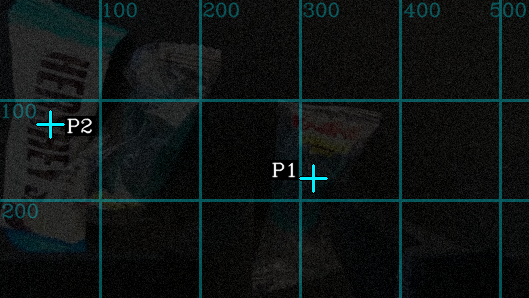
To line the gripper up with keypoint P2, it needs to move eight centimetres to the left.
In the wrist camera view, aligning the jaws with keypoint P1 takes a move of one centimetre to the right and one centimetre up.
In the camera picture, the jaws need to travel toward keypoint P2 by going up.
